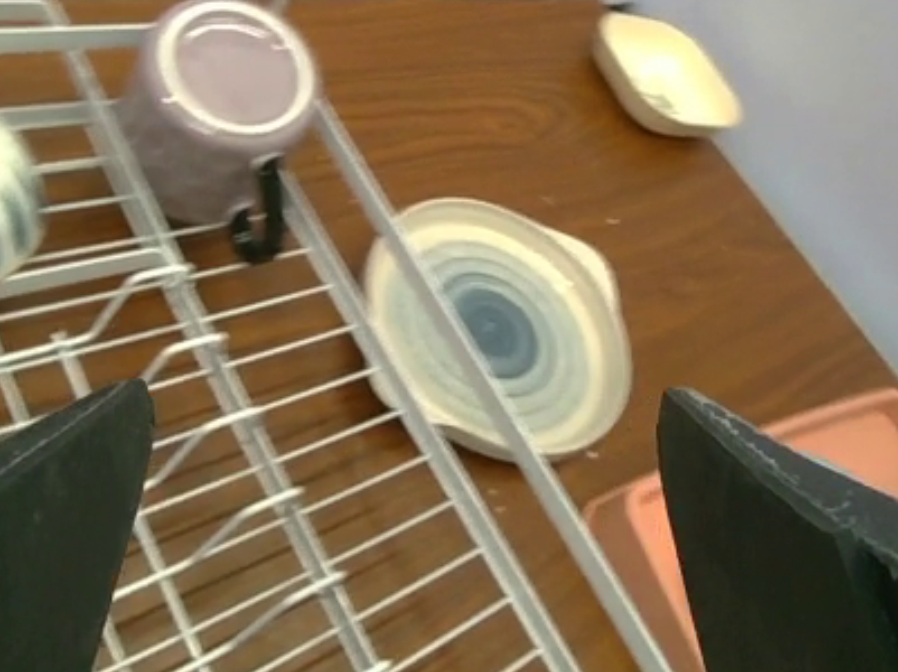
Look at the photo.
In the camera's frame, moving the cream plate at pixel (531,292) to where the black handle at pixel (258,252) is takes 6.0 in to the left, 1.0 in up and 6.2 in back.
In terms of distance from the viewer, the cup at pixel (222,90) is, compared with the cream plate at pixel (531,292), closer.
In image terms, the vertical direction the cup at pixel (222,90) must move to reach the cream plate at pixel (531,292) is down.
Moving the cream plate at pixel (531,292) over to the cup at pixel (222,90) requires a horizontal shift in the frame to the left.
